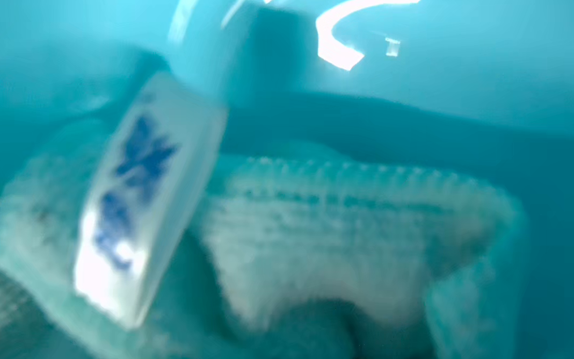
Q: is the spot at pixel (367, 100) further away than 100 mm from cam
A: No
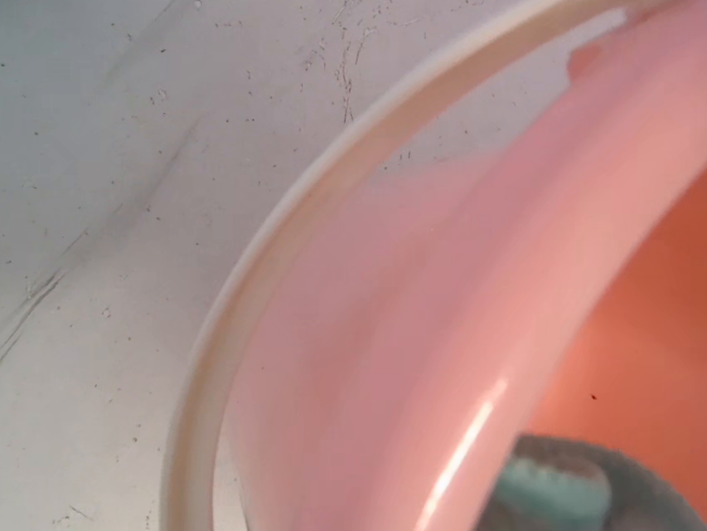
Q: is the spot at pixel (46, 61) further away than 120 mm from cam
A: Yes
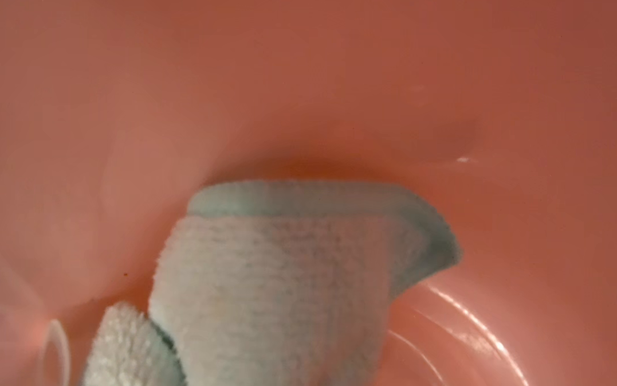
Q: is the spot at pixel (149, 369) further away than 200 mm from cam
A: No
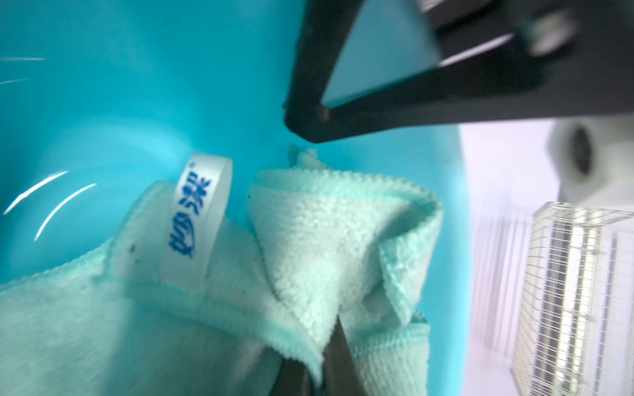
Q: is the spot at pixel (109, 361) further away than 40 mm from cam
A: Yes
